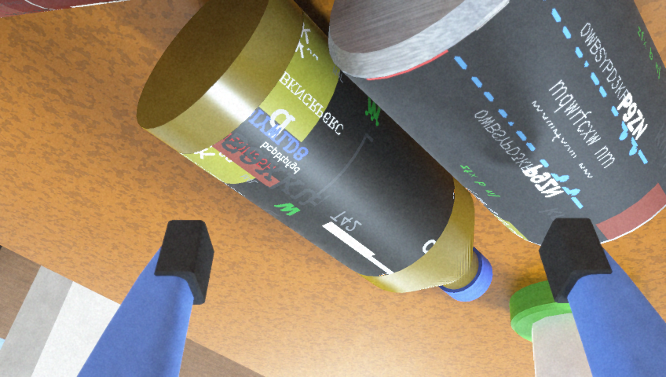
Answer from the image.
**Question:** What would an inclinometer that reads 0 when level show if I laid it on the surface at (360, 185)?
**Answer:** 42°

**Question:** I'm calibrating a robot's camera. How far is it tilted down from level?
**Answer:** 34°

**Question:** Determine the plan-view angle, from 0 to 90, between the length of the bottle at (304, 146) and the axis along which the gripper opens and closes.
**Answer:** 52°

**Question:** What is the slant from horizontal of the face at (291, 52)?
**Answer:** 76°

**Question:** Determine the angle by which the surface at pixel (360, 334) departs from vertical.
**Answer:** 90°

